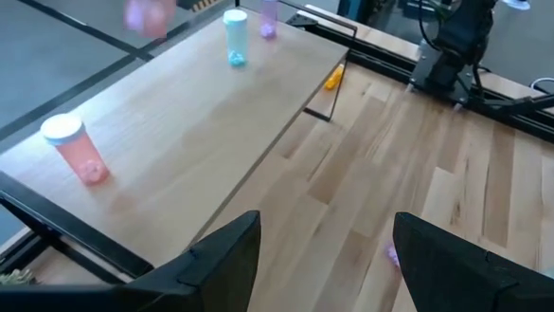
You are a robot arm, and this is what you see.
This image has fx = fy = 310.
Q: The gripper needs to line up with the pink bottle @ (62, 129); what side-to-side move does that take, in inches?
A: Should be 7.6 in left.
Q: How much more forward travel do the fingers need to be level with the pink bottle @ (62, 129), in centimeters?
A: I'd say 12.8 cm.
